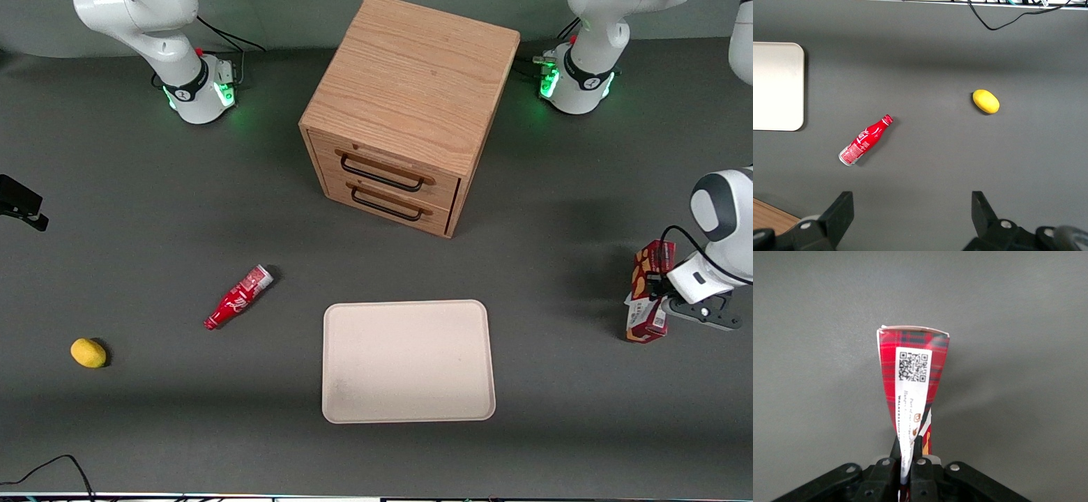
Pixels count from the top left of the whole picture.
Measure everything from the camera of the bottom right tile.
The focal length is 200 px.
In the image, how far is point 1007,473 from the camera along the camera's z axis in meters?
0.267

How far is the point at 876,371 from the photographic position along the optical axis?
24.6cm

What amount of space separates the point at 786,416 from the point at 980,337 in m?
0.258

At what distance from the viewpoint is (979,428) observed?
25.9cm

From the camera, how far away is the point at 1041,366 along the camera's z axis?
0.251m

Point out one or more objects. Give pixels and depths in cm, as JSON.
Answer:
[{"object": "QR code", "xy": [912, 371], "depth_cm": 10.8}]

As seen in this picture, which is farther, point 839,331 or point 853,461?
point 853,461

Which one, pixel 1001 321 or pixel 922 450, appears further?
pixel 1001 321

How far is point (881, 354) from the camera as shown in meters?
0.111

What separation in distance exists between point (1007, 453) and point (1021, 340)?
146mm

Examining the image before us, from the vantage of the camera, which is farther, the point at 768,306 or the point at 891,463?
the point at 768,306

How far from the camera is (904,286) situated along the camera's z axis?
235 mm

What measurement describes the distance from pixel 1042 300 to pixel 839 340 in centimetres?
24.7

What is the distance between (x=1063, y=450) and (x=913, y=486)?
264mm

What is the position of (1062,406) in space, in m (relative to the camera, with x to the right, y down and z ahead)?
(0.179, 0.035, 0.258)

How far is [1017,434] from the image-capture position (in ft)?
0.857

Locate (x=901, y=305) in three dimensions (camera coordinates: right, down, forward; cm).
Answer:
(-2.5, -8.6, 23.8)

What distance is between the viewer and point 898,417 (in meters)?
0.110
